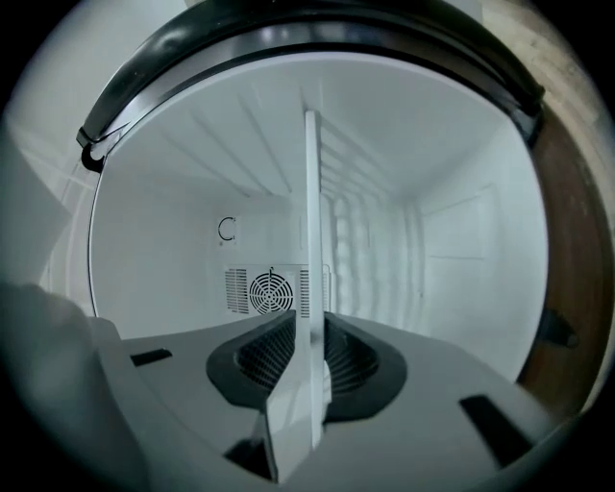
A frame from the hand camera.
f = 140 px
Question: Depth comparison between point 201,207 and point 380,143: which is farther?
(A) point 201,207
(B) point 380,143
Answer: A

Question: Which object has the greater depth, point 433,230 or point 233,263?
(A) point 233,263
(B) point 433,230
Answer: A

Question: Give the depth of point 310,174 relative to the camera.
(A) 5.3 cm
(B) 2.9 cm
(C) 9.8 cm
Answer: C

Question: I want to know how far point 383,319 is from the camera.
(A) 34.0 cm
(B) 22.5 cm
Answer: B

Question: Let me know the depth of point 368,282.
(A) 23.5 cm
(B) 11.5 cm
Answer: A

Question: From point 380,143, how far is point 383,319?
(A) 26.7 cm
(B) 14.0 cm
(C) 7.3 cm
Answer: A

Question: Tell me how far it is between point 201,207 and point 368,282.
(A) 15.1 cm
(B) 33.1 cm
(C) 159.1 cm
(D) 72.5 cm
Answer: B

